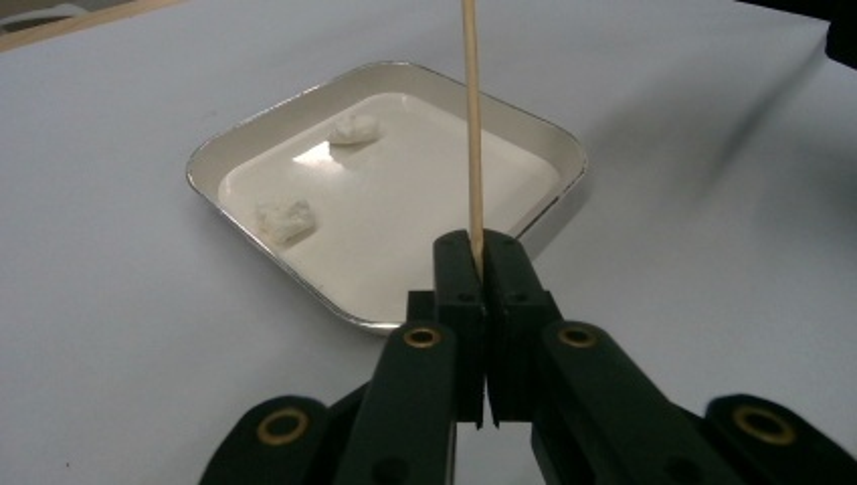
**Question:** Give me the signed offset of the small dough scrap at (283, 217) from the camera along each of the axes x right, y down, z forward, in cm.
**Answer:** (-6.2, -1.1, 18.7)

